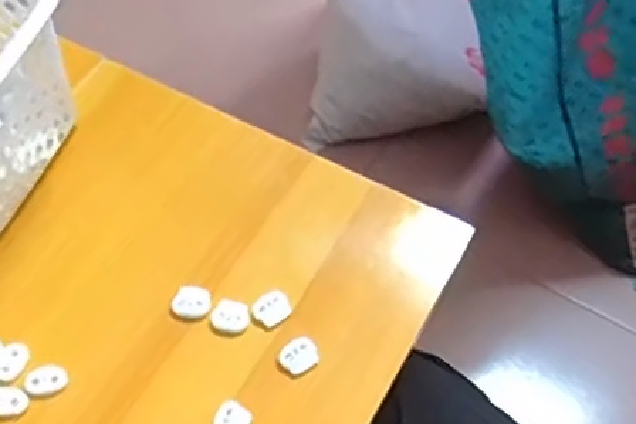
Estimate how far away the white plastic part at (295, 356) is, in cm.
46.9
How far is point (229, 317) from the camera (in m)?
0.478
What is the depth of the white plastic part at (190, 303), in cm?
48.6
